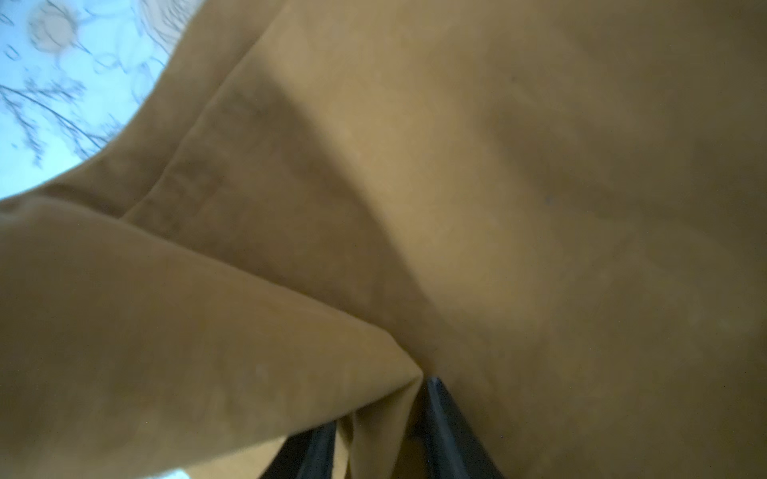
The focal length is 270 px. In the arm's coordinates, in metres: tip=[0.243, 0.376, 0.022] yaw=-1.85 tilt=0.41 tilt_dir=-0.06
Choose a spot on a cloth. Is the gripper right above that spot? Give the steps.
Cloth: pixel (390, 192)
Going straight down, the gripper lands at: (380, 392)
Error right in the image ≈ 0.003 m
Error up in the image ≈ 0.066 m
Image right, in the arm's axes = (cos(yaw), sin(yaw)) = (cos(-1.85), sin(-1.85)) = (-0.276, -0.961)
Image up, in the arm's axes = (-sin(yaw), cos(yaw)) = (0.961, -0.276)
Move = error right × image right + error up × image up = 0.003 × (-0.276, -0.961) + 0.066 × (0.961, -0.276) = (0.063, -0.021) m
Goal = tip + move = (0.243, 0.376) + (0.063, -0.021) = (0.306, 0.355) m
Length of the move = √(0.063² + (-0.021)²) = 0.066 m
Lined up (within 0.02 m)? 0.066 ≥ 0.02, so no
